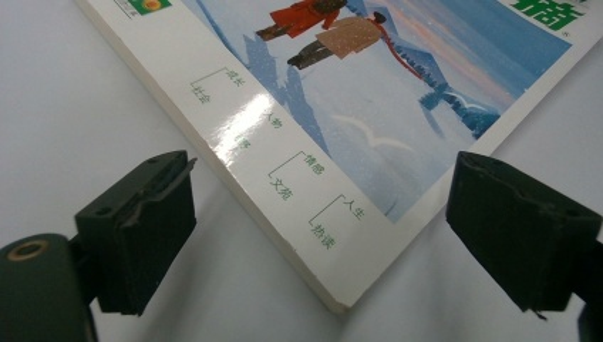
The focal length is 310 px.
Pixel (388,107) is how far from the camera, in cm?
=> ~12.8 cm
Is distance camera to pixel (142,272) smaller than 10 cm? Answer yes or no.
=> yes
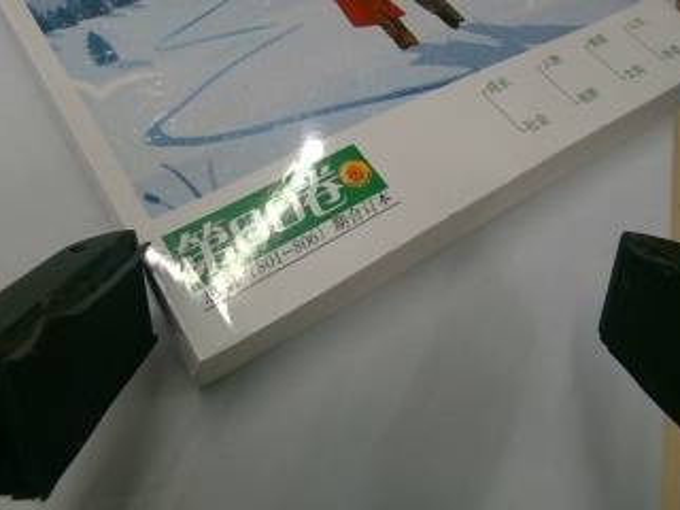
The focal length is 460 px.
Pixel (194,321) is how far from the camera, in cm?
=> ~8.1 cm
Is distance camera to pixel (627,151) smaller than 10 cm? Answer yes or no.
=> no
